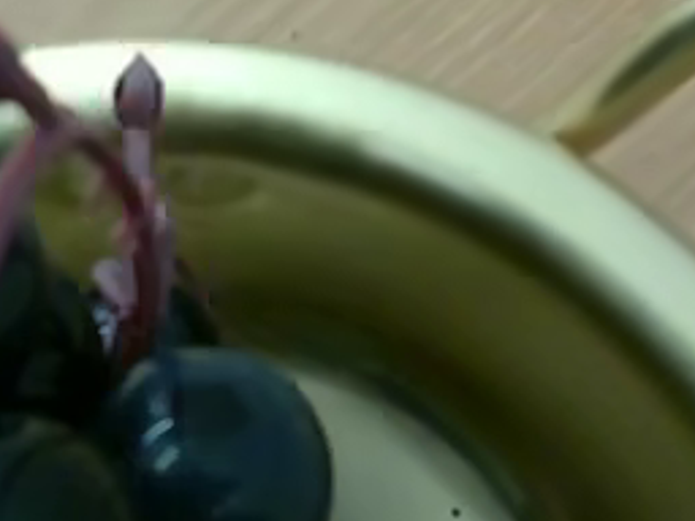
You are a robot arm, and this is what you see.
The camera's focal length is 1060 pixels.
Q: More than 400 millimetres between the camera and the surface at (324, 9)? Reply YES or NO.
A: NO.
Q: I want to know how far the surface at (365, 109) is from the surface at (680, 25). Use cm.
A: 10.3
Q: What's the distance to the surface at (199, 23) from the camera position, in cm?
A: 19.4
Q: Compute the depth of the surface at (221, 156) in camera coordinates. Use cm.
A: 11.0
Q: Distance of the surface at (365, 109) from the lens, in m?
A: 0.105
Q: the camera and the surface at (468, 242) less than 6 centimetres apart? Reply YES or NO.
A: NO.
